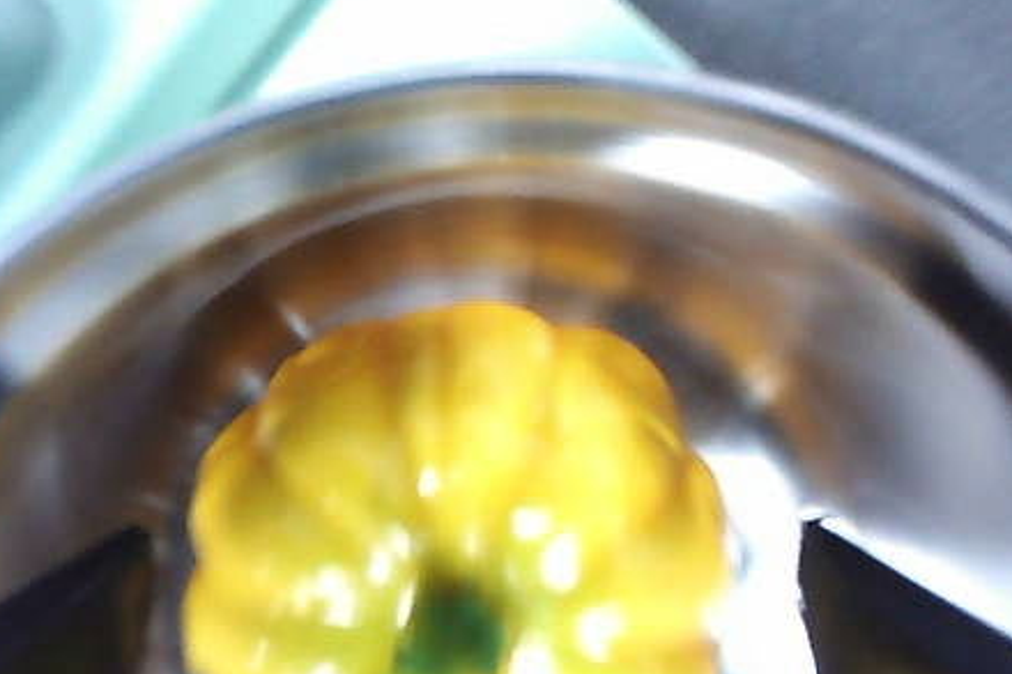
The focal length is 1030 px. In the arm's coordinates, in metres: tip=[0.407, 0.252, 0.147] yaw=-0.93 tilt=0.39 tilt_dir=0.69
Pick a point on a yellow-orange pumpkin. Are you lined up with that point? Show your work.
Yellow-orange pumpkin: pixel (454, 567)
Spot straight below the gripper: (479, 547)
Error right in the image ≈ -0.003 m
Error up in the image ≈ -0.003 m
Image right, in the arm's axes = (cos(yaw), sin(yaw)) = (cos(-0.93), sin(-0.93)) = (0.598, -0.802)
Image up, in the arm's axes = (-sin(yaw), cos(yaw)) = (0.802, 0.598)
Move = error right × image right + error up × image up = -0.003 × (0.598, -0.802) + (-0.003) × (0.802, 0.598) = (-0.004, 0.001) m
New position = tip + move = (0.407, 0.252) + (-0.004, 0.001) = (0.403, 0.253) m
Length of the move = √((-0.004)² + 0.001²) = 0.004 m
Lined up (within 0.02 m)? 0.004 < 0.02, so yes
